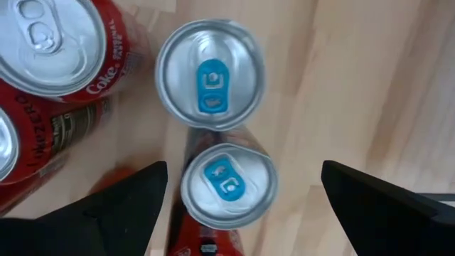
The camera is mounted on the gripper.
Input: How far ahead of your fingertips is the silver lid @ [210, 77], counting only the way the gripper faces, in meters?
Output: Roughly 0.013 m ahead of the tips.
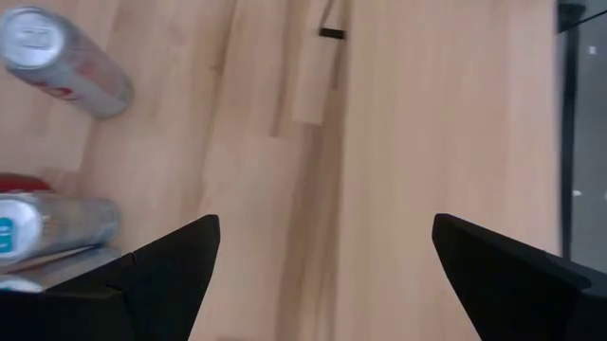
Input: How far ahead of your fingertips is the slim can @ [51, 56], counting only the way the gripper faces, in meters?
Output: Roughly 0.166 m ahead of the tips.
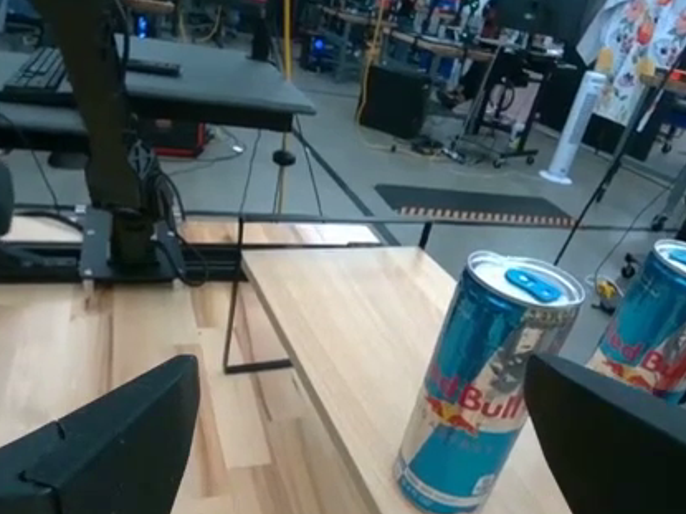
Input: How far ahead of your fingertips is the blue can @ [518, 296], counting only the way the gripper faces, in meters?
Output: Roughly 0.111 m ahead of the tips.
